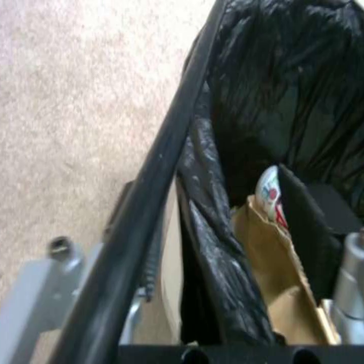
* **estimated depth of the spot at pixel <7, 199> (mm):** 339
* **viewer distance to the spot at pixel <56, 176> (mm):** 362
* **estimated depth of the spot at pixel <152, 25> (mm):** 511
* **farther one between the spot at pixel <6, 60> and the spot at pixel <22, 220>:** spot at pixel <6, 60>
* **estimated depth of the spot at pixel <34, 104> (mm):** 391
